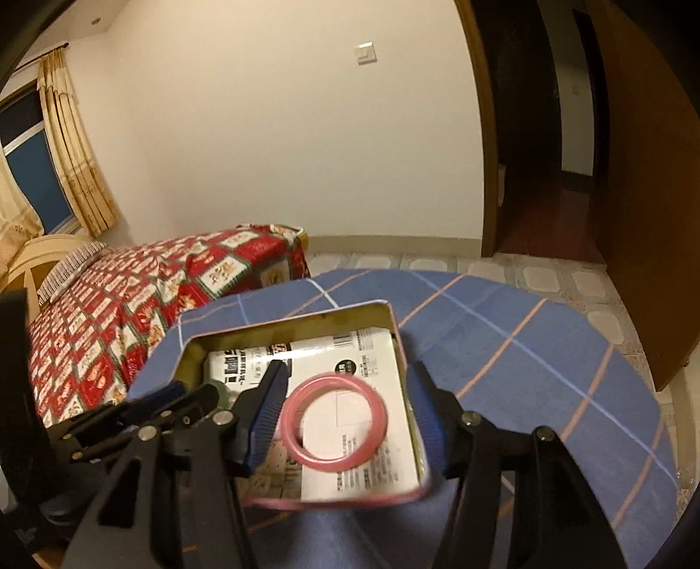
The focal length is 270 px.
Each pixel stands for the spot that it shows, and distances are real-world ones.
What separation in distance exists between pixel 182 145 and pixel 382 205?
1380mm

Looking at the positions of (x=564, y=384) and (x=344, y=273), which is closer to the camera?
(x=564, y=384)

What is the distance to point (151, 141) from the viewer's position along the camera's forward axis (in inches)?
53.44

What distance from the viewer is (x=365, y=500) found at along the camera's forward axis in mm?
107

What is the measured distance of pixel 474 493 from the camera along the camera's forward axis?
51mm

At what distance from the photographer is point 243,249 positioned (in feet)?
1.608

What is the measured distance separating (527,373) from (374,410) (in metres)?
0.125

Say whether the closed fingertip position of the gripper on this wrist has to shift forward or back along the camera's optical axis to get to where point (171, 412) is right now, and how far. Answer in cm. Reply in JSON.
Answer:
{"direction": "back", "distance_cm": 1.9}

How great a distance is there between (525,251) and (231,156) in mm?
1759

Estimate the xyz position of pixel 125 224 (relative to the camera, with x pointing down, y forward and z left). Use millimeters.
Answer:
(-617, 1619, 1788)

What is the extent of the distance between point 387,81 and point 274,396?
1235mm

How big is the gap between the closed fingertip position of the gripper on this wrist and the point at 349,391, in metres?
0.087

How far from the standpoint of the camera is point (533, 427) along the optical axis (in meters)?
0.138

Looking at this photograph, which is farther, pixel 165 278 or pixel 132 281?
pixel 132 281

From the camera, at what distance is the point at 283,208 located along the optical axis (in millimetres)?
1475

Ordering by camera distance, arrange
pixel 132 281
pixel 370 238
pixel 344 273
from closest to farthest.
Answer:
pixel 344 273, pixel 132 281, pixel 370 238

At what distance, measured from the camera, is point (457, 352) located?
20.7 centimetres

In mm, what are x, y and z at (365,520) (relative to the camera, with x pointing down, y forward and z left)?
(142, 128, -15)

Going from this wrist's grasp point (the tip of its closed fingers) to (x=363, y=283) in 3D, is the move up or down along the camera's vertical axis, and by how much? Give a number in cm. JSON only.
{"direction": "up", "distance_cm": 5.4}

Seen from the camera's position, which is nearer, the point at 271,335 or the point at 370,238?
the point at 271,335

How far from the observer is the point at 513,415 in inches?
5.96

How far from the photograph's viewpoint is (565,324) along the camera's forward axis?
18.2cm

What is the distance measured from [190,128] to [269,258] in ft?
4.886

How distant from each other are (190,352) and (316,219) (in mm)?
1329

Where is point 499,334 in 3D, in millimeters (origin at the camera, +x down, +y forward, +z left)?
(31, 203, -137)

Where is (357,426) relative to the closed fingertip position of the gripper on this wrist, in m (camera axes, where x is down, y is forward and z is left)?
(0.058, 0.053, -0.010)

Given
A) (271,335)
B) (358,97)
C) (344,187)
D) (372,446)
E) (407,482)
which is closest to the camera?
(407,482)
